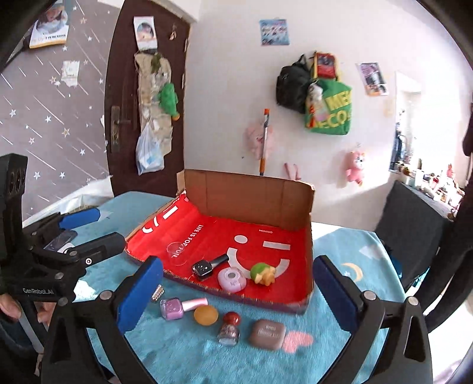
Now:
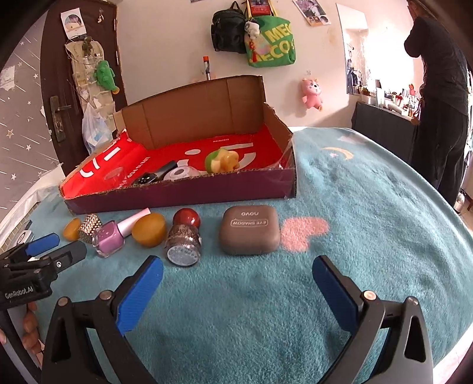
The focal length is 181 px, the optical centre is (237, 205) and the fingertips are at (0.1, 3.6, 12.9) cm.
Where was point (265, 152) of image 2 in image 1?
[296, 265]
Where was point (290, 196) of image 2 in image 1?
[300, 314]
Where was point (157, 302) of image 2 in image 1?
[206, 361]
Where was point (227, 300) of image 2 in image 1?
[244, 369]
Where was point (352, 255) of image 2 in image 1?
[317, 362]
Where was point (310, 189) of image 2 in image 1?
[314, 311]
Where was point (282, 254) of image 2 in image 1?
[280, 352]
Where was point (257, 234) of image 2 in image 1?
[270, 342]
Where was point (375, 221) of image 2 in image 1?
[344, 343]
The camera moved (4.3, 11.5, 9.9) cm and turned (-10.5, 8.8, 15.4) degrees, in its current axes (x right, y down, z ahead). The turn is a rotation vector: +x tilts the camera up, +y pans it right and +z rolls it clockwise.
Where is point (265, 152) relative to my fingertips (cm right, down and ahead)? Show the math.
Same point in image 1: (296, 265)
Lens distortion: too large to triangulate
Depth by eye ≈ 29.8 cm
Right of the camera ≈ 4.8 cm
Down from the camera ≈ -9.0 cm
From the fingertips = (right, down, depth) − fingertips = (4.8, -9.0, 29.8) − (0.1, 3.6, 12.9) = (4.7, -12.6, 16.9) cm
Between the fingers? no
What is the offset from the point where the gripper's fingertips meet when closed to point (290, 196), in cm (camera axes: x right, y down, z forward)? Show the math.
Same point in image 1: (300, 314)
Lens distortion: too large to triangulate
Depth by eye ≈ 19.5 cm
Right of the camera ≈ 5.9 cm
Down from the camera ≈ -1.0 cm
From the fingertips = (right, down, depth) − fingertips = (5.9, -1.0, 19.5) − (0.1, 3.6, 12.9) = (5.8, -4.6, 6.6) cm
Between the fingers? no
